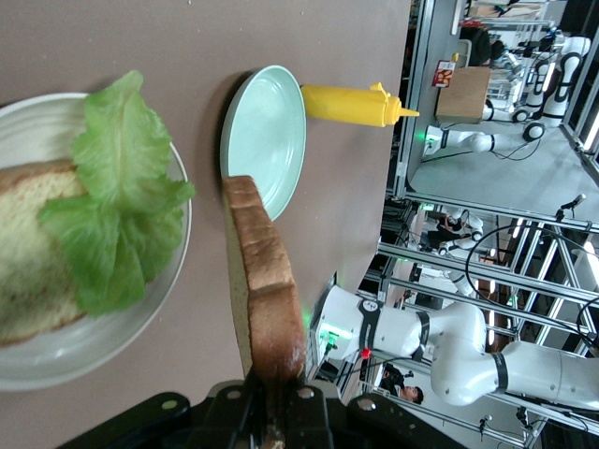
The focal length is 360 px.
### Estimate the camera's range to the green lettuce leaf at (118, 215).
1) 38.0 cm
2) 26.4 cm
2

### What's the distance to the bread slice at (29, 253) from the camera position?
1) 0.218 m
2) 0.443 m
1

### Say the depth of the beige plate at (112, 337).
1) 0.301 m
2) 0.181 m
1

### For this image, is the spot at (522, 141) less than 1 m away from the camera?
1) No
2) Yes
1

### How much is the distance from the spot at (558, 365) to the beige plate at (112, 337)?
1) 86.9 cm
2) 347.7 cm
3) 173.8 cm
1

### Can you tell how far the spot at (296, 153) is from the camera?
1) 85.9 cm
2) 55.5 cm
2

